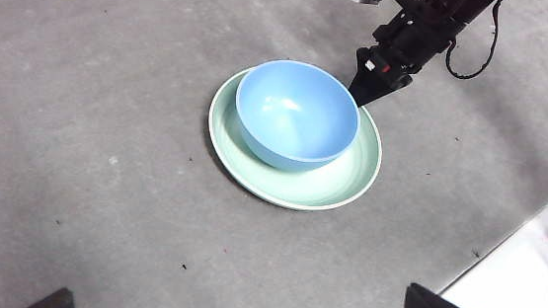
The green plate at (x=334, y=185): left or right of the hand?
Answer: Right.
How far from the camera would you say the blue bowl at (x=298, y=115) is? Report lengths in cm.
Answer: 53.1 centimetres.
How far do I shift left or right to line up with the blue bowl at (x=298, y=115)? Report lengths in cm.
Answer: Right 6.7 centimetres.
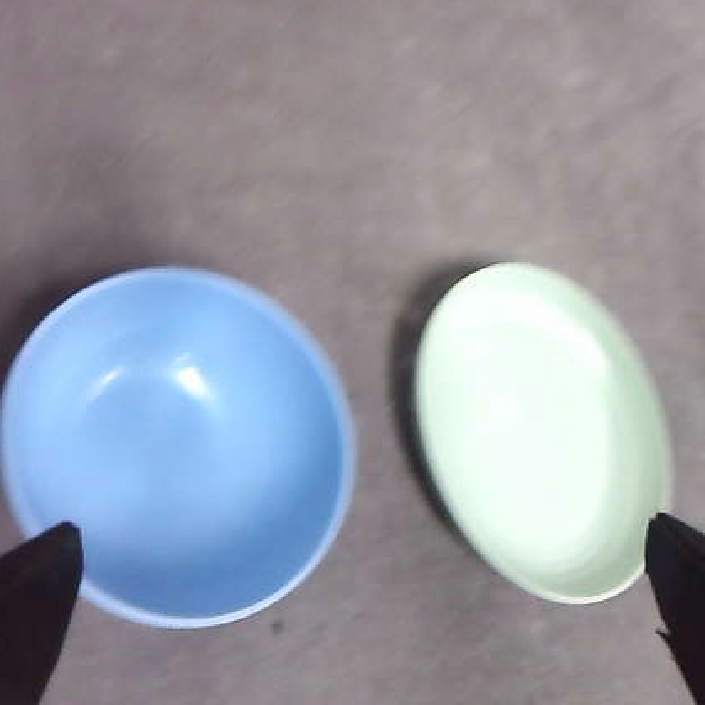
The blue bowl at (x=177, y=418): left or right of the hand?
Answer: Left.
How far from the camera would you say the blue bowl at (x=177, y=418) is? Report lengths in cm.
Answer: 34.3 centimetres.
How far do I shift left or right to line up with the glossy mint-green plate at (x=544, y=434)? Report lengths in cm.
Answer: Right 10.7 centimetres.
